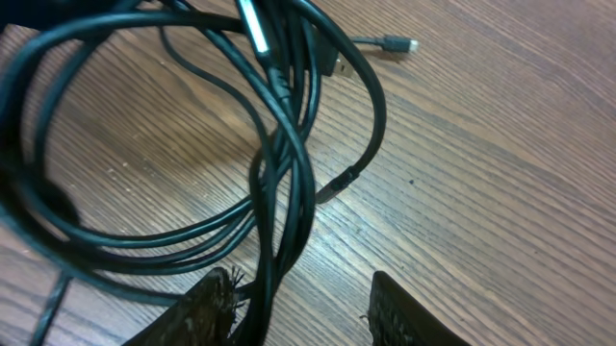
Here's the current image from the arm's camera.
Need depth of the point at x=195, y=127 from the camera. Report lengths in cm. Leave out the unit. 24.4
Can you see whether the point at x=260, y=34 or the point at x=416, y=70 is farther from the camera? point at x=416, y=70
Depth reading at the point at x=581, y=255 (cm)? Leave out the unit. 24.9
